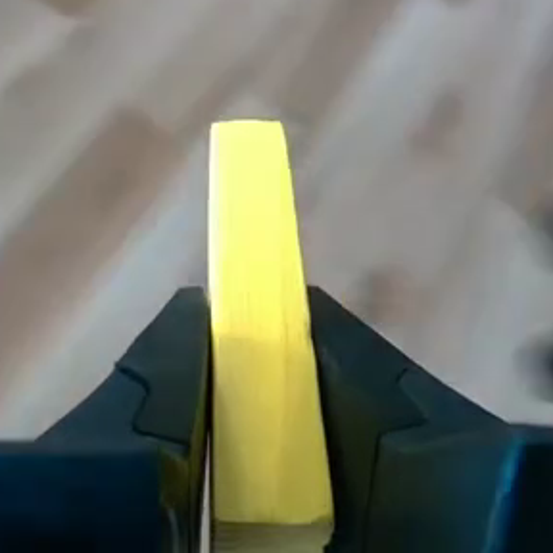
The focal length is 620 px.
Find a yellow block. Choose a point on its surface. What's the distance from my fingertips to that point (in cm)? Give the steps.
Where the fingertips would meet: pixel (250, 322), depth ≈ 11.0 cm
Yellow block: pixel (271, 463), depth ≈ 7.7 cm
Ahead = object depth - fingertip depth = 7.7 - 11.0 = -3.3 cm
Right of the fingertips ≈ 0.0 cm
Down from the fingertips ≈ 1.2 cm
Distance = sqrt(ahead^2 + right^2 + down^2) = sqrt((-3.3)^2 + 0.0^2 + 1.2^2) = 3.5 cm
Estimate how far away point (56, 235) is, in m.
0.269
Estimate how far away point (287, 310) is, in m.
0.092
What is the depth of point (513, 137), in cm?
36.3
